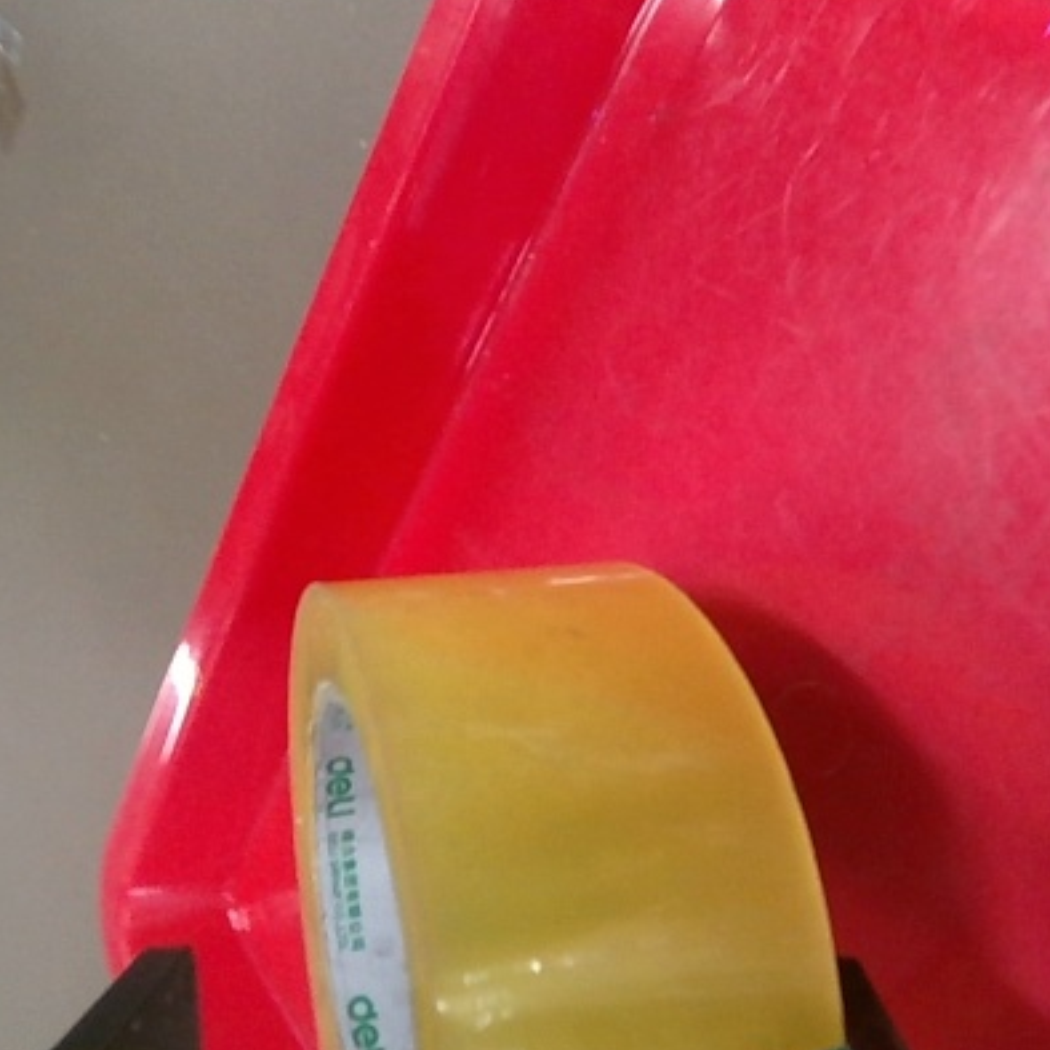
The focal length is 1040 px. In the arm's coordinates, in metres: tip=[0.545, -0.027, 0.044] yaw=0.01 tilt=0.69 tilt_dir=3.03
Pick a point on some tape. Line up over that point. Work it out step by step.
Tape: at (574, 811)
Going straight down, the gripper lands at: (673, 901)
Offset right in the picture ≈ 0.032 m (as if seen from straight overhead; perspective puts the point's pixel left of the landing spot)
Offset up in the picture ≈ 0.037 m
Picture right, in the arm's axes = (cos(yaw), sin(yaw)) = (cos(0.01), sin(0.01)) = (1.000, 0.010)
Picture up, in the arm's axes = (-sin(yaw), cos(yaw)) = (-0.010, 1.000)
Move = offset right × picture right + offset up × picture up = 0.032 × (1.000, 0.010) + 0.037 × (-0.010, 1.000) = (0.032, 0.037) m
Goal = tip + move = (0.545, -0.027) + (0.032, 0.037) = (0.577, 0.010) m
Distance to move = √(0.032² + 0.037²) = 0.049 m
Already lined up (within 0.02 m)? 0.049 ≥ 0.02, so no
